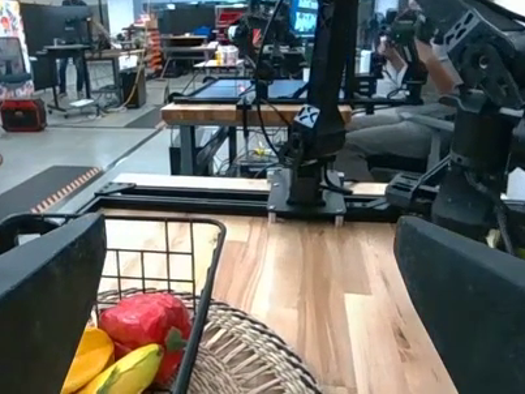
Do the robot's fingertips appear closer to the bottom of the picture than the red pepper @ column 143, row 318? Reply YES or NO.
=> NO.
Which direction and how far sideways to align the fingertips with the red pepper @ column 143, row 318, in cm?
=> My estimate is 7.8 cm left.
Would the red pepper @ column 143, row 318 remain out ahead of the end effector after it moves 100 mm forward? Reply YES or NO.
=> YES
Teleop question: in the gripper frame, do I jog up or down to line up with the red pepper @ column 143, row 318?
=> Move down.
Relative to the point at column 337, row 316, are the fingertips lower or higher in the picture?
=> The fingertips are higher in the picture.
